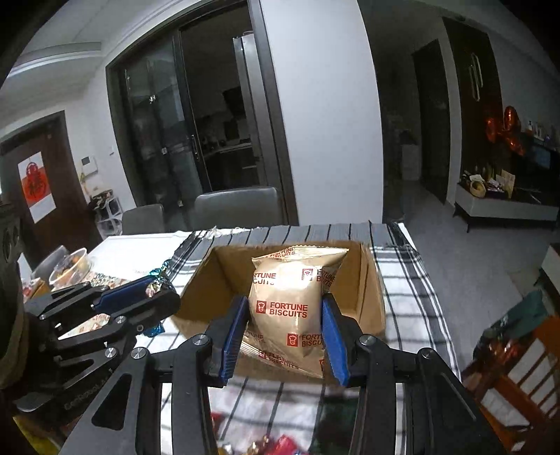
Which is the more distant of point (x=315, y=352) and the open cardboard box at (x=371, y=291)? the open cardboard box at (x=371, y=291)
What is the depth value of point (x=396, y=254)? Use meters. 0.43 m
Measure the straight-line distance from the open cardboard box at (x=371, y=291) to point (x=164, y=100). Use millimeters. 1765 mm
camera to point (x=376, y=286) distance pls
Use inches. 8 in
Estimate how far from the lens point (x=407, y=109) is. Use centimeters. 220 cm
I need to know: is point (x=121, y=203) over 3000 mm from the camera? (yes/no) no
